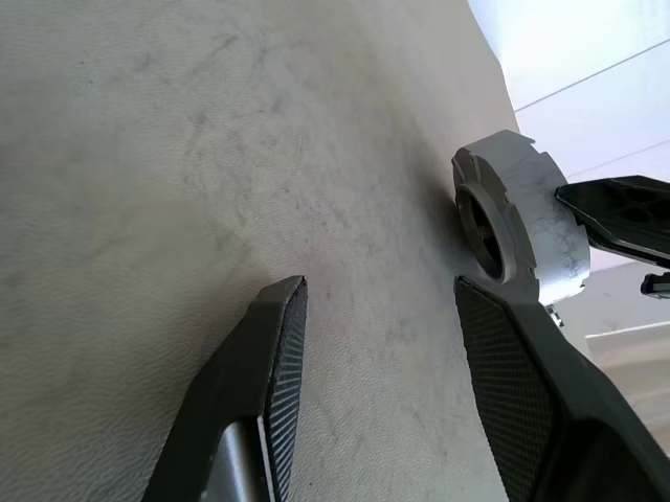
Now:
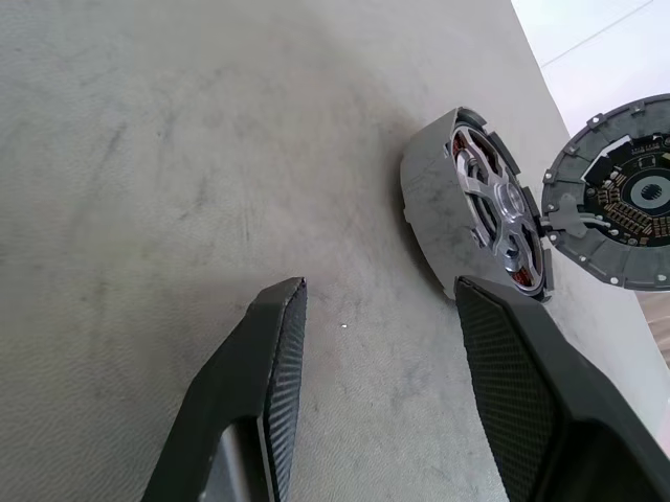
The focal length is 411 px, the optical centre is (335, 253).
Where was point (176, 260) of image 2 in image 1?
[250, 135]
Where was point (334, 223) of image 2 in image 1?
[362, 182]
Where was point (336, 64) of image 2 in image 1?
[380, 85]
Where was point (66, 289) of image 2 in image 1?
[178, 107]
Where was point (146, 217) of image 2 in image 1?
[236, 98]
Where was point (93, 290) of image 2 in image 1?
[195, 118]
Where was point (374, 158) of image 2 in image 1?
[398, 159]
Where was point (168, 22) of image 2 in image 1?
out of view
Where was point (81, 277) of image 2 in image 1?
[188, 106]
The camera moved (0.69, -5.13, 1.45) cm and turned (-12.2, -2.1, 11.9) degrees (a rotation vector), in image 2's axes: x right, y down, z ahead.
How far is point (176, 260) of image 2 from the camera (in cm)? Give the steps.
In image 1: (250, 135)
Lens distortion: small
With the camera's turn undone = (250, 135) rotated by (12.2, 2.1, -11.9) degrees = (225, 56)
Disparity in y = 56 - 260 = -204 px
Pixels from centre = 56 - 253 = -197 px
Depth = (focal length * move down - pixels from centre * move ahead) / disparity = (411 * (-5.13) - (-197) * 1.45) / (-204) = (-2108.43 - (-285.65)) / (-204) = -1822.78 / (-204) = 8.9 cm
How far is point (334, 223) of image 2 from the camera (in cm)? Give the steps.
In image 1: (362, 182)
Lens distortion: small
With the camera's turn undone = (362, 182) rotated by (12.2, 2.1, -11.9) degrees = (354, 81)
Disparity in y = 81 - 223 = -142 px
Pixels from centre = 81 - 253 = -172 px
Depth = (focal length * move down - pixels from centre * move ahead) / disparity = (411 * (-5.13) - (-172) * 1.45) / (-142) = (-2108.43 - (-249.4)) / (-142) = -1859.03 / (-142) = 13.1 cm
